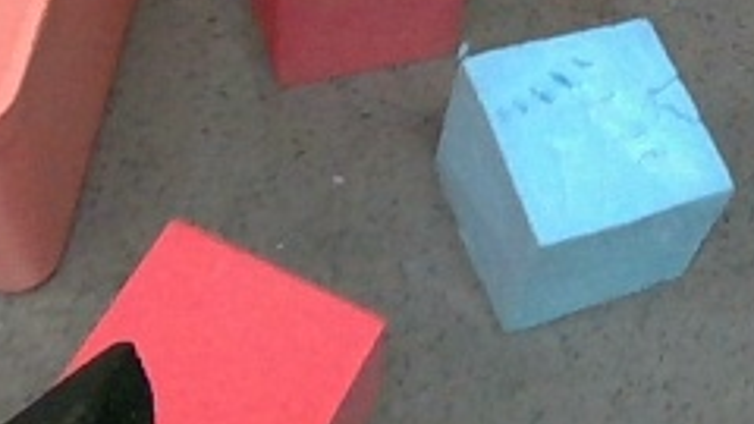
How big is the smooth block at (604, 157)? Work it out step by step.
Real span: about 7.9 cm
Endpoints: (452, 207), (703, 126)
Apparent span = sqrt((703 - 452)^2 + (207 - 126)^2) = 264 px
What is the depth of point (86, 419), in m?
0.087
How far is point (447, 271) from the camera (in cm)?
37.7
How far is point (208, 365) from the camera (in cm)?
28.9
